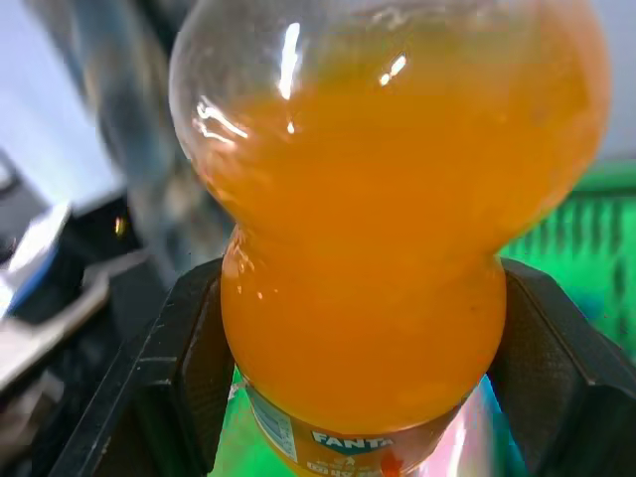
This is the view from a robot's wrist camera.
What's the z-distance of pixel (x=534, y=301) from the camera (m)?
0.071 m
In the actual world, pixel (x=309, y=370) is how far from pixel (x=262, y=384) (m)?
0.011 m
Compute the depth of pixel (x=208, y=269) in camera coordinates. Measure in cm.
8.0 cm
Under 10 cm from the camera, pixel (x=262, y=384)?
Yes
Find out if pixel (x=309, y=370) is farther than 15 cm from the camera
No
